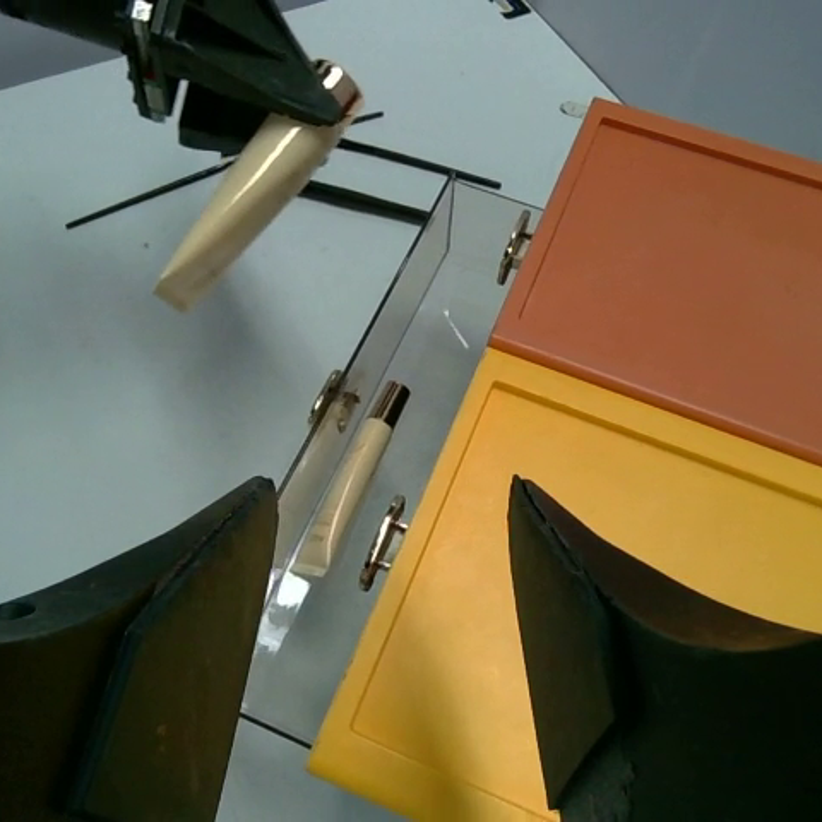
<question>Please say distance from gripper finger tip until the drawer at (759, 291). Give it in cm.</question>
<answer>21.6</answer>
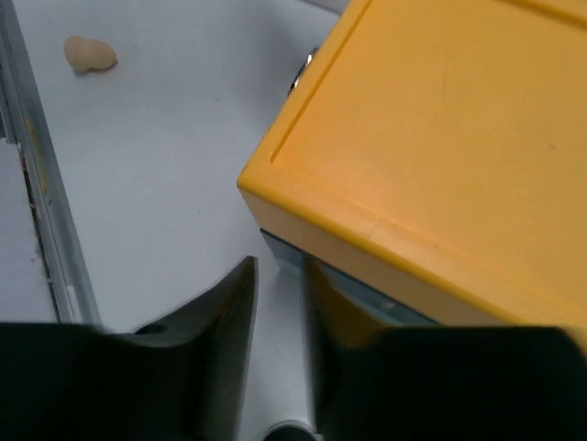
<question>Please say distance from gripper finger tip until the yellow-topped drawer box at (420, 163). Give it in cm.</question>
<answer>7.4</answer>
